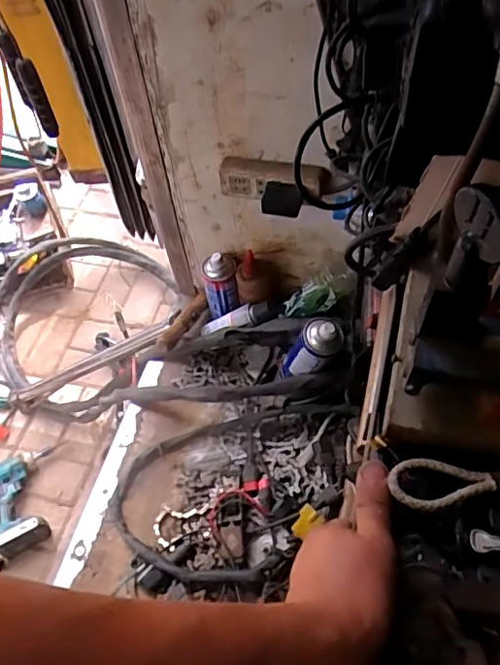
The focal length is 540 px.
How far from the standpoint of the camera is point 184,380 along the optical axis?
1.023 metres

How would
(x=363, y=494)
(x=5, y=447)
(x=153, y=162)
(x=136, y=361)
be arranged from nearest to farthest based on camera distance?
(x=363, y=494) → (x=153, y=162) → (x=136, y=361) → (x=5, y=447)

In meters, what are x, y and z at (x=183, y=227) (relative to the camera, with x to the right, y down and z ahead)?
(-0.119, -0.189, 0.983)

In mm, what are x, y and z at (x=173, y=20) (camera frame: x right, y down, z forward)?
(-92, -375, 659)

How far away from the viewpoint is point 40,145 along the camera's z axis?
5.774 ft

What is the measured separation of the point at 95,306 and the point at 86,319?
57 mm

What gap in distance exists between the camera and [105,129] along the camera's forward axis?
3.507 ft

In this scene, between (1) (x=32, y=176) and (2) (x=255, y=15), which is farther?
(1) (x=32, y=176)

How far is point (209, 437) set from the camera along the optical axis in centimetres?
96.8

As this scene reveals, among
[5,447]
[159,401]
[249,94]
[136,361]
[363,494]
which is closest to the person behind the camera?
[363,494]

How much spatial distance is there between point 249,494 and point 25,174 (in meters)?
1.132

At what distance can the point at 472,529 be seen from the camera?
1.083ft

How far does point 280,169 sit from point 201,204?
0.614 feet

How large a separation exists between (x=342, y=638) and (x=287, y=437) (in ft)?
2.195

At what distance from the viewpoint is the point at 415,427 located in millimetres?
354

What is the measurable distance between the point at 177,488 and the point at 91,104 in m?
0.709

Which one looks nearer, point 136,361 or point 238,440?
point 238,440

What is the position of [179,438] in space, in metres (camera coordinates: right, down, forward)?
(-0.127, 0.191, 0.975)

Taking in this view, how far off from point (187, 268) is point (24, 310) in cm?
68.3

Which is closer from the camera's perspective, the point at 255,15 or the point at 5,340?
the point at 255,15

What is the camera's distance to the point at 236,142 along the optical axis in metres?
0.786

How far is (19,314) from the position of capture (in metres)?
1.499

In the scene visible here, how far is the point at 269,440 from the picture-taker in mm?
940
